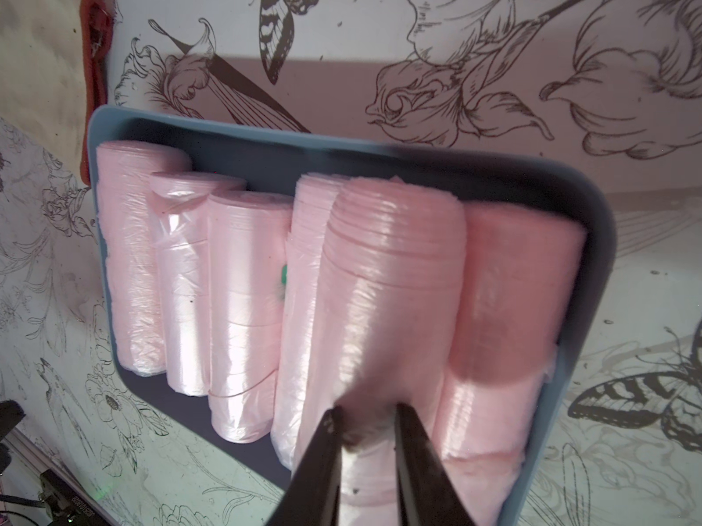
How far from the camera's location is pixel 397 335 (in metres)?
0.09

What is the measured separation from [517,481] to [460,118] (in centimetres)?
14.3

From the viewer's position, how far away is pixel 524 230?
3.43 inches

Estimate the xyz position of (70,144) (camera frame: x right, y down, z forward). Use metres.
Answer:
(-0.230, -0.091, 0.257)

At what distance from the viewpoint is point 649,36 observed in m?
0.10

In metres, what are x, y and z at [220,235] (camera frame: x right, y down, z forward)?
(-0.063, -0.012, 0.147)

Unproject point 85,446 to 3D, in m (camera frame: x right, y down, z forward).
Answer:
(-0.338, 0.219, 0.405)

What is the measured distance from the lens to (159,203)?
164 mm

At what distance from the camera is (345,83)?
0.496ft

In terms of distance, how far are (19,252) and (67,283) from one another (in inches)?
3.79

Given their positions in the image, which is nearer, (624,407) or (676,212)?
(676,212)

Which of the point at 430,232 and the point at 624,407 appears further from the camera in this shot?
the point at 624,407

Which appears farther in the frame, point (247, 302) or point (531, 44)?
point (247, 302)

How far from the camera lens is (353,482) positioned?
0.10 m

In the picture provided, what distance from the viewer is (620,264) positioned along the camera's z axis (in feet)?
0.38

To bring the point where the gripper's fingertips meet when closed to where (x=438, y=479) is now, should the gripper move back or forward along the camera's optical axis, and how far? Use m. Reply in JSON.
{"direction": "back", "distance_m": 0.030}

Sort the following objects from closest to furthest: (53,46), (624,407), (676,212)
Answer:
(676,212) < (624,407) < (53,46)

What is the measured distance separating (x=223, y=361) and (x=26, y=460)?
627mm

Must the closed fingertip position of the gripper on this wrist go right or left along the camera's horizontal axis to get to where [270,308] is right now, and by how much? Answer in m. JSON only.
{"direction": "left", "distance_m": 0.047}

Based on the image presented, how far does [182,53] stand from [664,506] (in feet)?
1.13

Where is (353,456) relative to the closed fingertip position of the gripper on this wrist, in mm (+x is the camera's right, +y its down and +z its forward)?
(-6, 8, -1)

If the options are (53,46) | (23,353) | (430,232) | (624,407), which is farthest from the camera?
(23,353)

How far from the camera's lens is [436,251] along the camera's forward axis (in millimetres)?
84

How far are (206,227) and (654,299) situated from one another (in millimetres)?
202

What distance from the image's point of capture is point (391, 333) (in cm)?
8.8

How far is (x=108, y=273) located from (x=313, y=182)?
167mm

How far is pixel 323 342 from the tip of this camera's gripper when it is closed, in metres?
0.03
